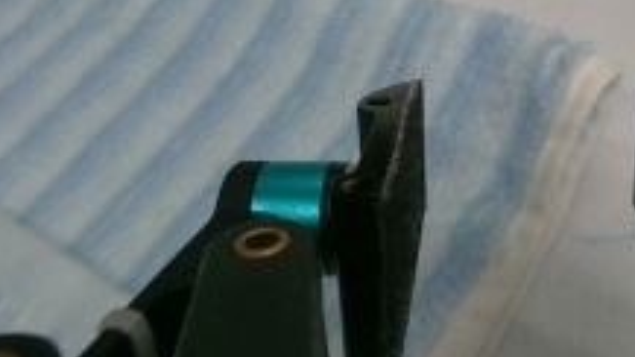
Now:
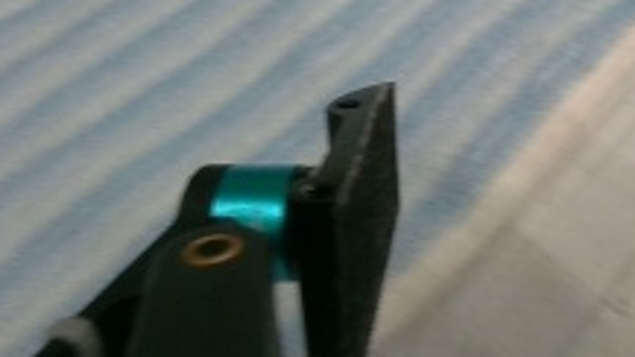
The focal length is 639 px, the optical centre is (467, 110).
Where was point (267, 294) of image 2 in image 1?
on the gripper
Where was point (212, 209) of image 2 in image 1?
on the gripper
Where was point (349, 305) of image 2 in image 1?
on the gripper
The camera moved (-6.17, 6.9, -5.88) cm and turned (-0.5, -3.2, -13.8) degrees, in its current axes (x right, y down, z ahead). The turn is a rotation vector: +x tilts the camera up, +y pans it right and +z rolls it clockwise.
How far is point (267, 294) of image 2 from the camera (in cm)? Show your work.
Same point in image 1: it moves with the camera, so can't triangulate
Depth: about 6.2 cm
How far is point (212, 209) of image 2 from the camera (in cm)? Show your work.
Same point in image 1: it moves with the camera, so can't triangulate
Depth: about 7.9 cm
